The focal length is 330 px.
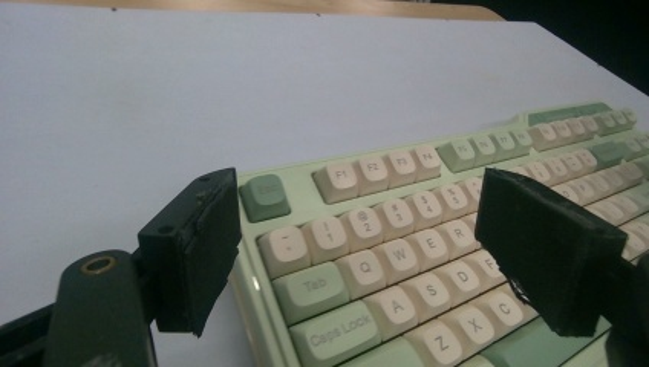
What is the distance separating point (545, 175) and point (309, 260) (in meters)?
0.165

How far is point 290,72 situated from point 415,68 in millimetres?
136

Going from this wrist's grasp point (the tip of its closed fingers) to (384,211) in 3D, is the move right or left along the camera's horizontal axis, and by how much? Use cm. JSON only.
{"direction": "right", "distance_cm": 1.9}

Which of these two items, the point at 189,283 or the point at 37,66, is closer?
the point at 189,283

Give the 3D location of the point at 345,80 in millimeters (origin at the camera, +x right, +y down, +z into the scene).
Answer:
(18, -91, 293)

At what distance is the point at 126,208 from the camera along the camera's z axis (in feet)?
0.548

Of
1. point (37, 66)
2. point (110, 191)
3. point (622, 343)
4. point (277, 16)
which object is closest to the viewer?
point (622, 343)

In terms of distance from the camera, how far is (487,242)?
9.5 centimetres

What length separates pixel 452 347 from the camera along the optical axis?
0.127 metres

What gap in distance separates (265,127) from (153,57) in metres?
0.110

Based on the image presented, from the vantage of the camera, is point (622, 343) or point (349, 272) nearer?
point (622, 343)

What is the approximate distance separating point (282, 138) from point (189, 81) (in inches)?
3.38

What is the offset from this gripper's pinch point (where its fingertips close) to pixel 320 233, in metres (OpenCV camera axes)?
(-0.011, 0.019, 0.029)

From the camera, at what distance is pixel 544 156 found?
9.06 inches

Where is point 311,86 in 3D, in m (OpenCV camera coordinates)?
(-0.011, -0.080, 0.274)

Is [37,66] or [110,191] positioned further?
[37,66]

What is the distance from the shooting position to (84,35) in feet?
0.827

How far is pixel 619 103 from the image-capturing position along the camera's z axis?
0.397 m

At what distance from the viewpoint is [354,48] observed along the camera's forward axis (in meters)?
0.335

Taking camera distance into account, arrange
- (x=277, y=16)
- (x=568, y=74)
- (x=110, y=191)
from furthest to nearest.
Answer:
(x=568, y=74) > (x=277, y=16) > (x=110, y=191)

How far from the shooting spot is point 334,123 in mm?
250

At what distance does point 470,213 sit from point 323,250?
8.9 centimetres

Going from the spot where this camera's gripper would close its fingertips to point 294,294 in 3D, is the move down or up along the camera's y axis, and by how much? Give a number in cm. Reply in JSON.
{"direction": "down", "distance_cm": 3.9}

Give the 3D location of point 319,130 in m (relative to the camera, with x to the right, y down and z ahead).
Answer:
(-0.004, -0.038, 0.240)

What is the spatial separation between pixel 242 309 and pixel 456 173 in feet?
0.458

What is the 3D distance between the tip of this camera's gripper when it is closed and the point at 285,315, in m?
0.055

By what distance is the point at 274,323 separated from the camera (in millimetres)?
122
